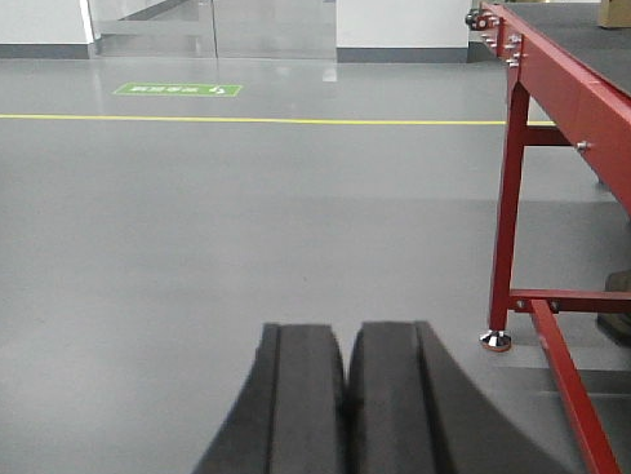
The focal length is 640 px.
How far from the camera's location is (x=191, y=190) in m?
2.464

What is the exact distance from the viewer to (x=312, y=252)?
2018 millimetres

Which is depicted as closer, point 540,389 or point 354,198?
point 540,389

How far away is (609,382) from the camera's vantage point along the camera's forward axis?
58.33 inches

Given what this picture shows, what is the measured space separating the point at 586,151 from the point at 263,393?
2.994 feet

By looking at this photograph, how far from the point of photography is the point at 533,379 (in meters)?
1.495

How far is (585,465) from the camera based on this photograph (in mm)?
1290

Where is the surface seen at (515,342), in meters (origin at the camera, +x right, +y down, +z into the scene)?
(0.490, 0.259, 1.611)

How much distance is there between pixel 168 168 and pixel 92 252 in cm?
69.8

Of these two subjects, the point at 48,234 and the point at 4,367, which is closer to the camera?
the point at 4,367

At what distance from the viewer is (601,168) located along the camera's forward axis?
0.849 m

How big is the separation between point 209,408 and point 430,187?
1.309 meters

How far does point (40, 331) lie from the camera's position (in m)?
1.704

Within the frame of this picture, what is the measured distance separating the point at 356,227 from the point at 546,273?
0.613 metres

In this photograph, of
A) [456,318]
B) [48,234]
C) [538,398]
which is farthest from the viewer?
[48,234]

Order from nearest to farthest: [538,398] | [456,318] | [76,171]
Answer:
[538,398] < [456,318] < [76,171]

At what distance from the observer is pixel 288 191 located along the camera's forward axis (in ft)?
7.982

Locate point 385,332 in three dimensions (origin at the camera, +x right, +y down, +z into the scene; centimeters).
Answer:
(1.2, 1.7, 11.6)

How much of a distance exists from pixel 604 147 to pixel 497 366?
811mm

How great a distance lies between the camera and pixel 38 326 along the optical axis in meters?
1.722

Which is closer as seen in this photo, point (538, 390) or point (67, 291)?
point (538, 390)

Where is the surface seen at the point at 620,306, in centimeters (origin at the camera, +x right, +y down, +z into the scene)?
(70.2, 16.0, 150.8)

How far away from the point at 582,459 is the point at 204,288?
103.7 centimetres
